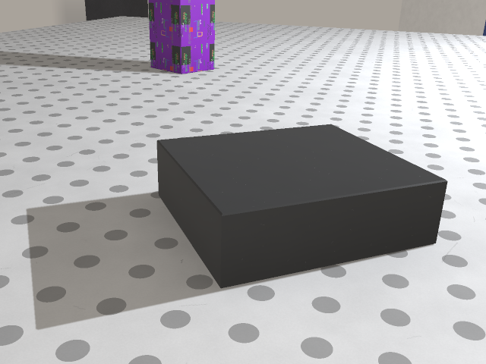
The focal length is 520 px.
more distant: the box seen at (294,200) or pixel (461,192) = Pixel (461,192).
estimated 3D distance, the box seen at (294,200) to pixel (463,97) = 20.5 inches.
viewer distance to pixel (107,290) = 9.8 inches.
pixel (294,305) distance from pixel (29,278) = 5.2 inches.
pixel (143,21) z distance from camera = 62.2 inches.
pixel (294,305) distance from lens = 9.5 inches.
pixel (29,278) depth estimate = 10.1 inches.
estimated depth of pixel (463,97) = 27.0 inches.
